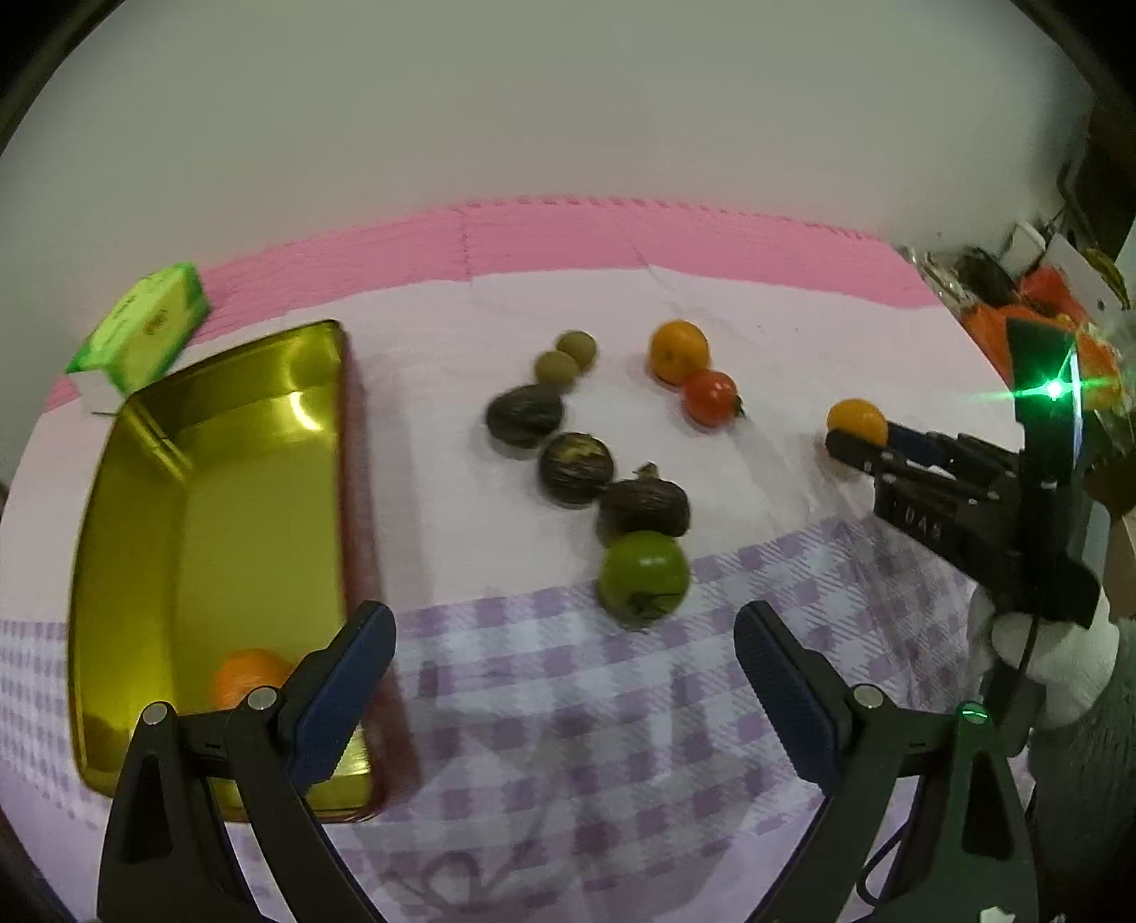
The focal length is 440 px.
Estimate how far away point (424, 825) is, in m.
0.13
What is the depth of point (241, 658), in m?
0.13
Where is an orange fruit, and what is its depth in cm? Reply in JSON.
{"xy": [680, 351], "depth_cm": 23.8}
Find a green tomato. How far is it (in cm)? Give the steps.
Position in the image: (645, 575)
Endpoints: (599, 598), (684, 556)
Size in pixels = √((684 − 599)² + (598 − 556)²) = 95 px
Real size ≈ 3.8 cm
Distance = focal length × real size ÷ size in pixels = 440 × 3.8 ÷ 95 = 17.6 cm
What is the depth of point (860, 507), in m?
0.22
